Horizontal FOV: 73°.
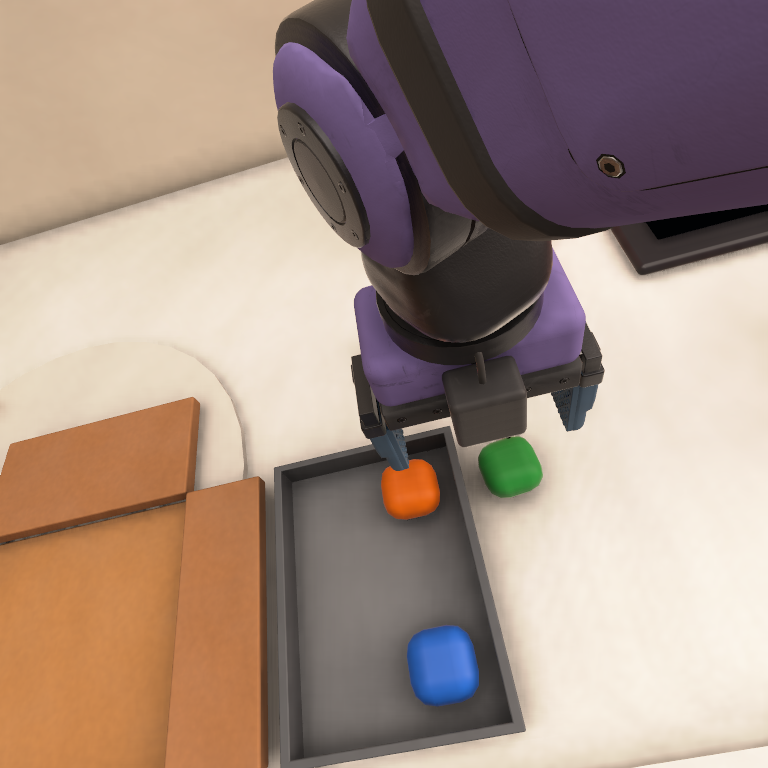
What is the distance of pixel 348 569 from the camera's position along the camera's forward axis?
355mm

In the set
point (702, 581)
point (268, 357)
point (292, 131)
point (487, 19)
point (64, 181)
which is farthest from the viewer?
point (64, 181)

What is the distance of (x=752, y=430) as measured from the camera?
34.7cm

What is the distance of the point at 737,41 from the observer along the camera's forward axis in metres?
0.048

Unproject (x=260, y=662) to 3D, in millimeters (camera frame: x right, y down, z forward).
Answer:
(-76, 172, 317)

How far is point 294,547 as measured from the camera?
0.372 meters

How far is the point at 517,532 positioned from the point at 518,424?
0.151 meters

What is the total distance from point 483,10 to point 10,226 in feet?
2.665

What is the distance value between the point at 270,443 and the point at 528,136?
14.93 inches

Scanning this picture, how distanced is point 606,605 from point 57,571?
0.397 metres

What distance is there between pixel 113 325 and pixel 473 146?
56.1 cm

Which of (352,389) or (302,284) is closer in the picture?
(352,389)

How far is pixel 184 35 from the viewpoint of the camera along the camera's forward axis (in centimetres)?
53.5

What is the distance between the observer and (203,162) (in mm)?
649

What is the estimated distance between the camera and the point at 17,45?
52.2 cm

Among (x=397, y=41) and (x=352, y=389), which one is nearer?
(x=397, y=41)

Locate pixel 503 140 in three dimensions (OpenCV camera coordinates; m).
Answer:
(0.020, -0.040, 0.085)

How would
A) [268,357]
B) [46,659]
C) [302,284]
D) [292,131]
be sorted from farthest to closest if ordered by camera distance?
[302,284]
[268,357]
[46,659]
[292,131]

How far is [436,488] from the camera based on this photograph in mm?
351

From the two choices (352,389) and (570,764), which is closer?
(570,764)

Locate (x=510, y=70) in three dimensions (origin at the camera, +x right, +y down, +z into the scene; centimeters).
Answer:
(1.8, -4.5, 7.4)

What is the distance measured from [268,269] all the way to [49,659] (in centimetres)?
38.4

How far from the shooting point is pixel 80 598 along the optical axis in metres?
0.381
